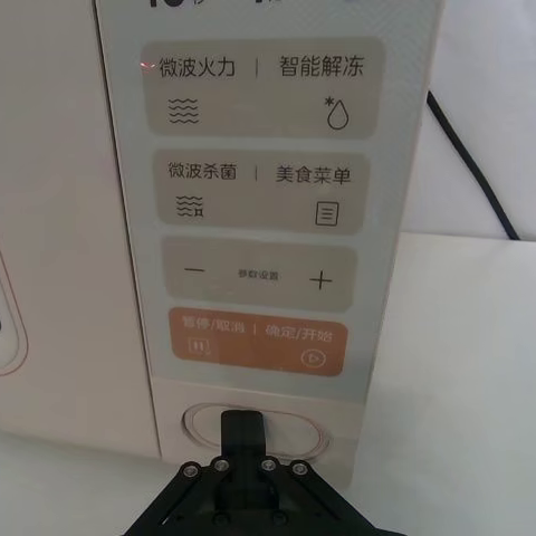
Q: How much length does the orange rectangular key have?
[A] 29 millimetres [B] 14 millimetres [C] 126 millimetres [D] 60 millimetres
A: [D]
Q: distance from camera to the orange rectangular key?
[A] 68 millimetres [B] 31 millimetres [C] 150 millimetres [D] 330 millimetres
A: [C]
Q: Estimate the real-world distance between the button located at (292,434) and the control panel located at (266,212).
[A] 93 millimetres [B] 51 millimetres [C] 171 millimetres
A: [A]
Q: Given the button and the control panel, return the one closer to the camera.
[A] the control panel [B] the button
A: [A]
